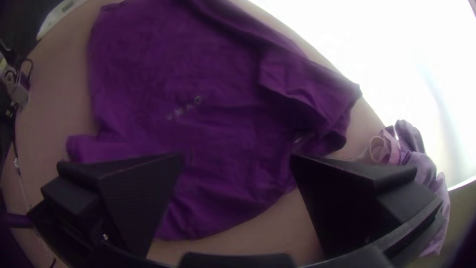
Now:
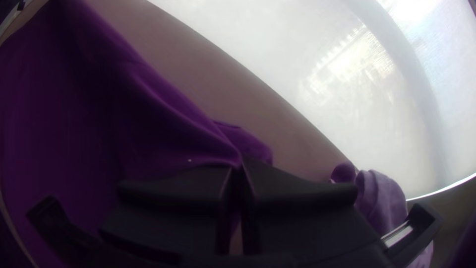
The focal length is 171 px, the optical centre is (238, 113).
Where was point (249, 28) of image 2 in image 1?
[334, 44]
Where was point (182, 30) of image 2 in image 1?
[301, 40]
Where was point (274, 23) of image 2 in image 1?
[348, 43]
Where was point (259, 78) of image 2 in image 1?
[344, 75]
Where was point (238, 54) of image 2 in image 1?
[332, 60]
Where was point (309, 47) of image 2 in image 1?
[368, 60]
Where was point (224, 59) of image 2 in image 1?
[327, 62]
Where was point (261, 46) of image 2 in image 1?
[342, 57]
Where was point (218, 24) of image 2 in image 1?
[318, 39]
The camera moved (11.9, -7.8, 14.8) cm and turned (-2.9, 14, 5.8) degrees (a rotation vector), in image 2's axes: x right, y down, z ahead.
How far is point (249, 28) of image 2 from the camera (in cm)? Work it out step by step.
Same point in image 1: (334, 44)
Lens distortion: too large to triangulate
Estimated depth ≈ 26.3 cm
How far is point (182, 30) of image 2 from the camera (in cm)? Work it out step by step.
Same point in image 1: (301, 40)
Lens distortion: too large to triangulate
Estimated depth ≈ 21.4 cm
